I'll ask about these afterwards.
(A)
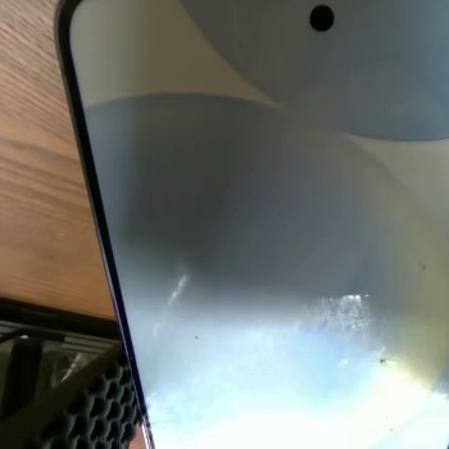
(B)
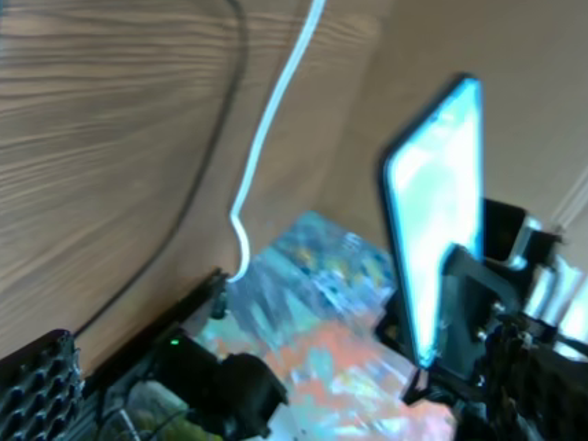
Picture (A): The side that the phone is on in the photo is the right.
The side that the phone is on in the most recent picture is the right.
